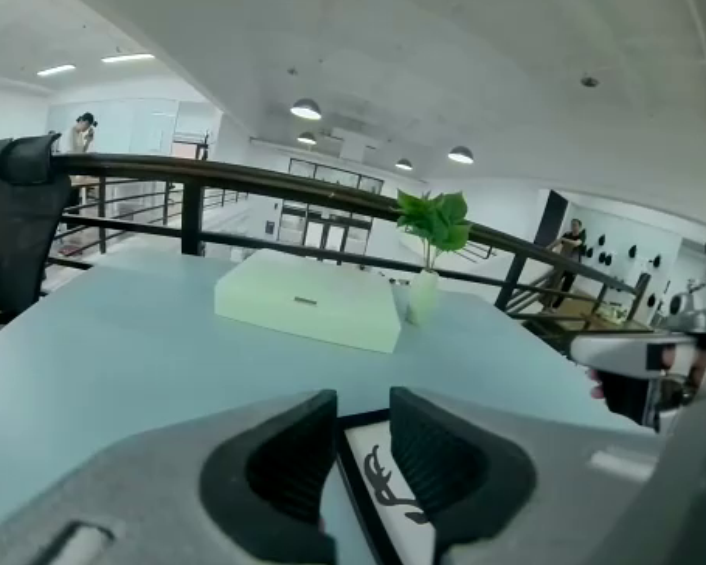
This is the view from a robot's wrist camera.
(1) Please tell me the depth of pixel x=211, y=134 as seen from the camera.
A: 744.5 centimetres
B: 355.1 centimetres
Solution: B: 355.1 centimetres
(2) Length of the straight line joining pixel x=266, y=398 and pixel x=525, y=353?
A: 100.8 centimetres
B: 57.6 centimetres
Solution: B: 57.6 centimetres
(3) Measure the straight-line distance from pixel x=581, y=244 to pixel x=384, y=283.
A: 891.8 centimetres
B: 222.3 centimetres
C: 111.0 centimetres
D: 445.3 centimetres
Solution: D: 445.3 centimetres
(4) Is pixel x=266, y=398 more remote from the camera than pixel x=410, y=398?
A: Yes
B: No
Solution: A: Yes
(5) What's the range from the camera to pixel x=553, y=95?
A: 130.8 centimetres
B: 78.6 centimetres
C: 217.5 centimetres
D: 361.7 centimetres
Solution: C: 217.5 centimetres
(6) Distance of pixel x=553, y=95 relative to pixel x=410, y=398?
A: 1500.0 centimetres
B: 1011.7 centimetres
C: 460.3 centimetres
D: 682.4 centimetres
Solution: C: 460.3 centimetres
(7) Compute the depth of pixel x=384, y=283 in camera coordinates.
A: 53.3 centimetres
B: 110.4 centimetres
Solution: A: 53.3 centimetres
